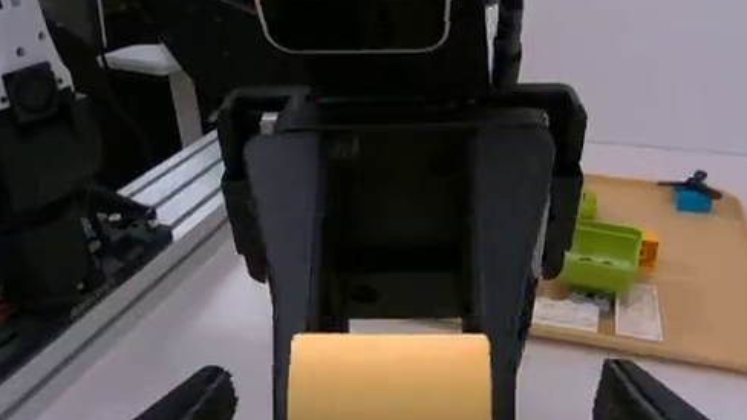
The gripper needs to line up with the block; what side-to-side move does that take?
0.2 in to the left
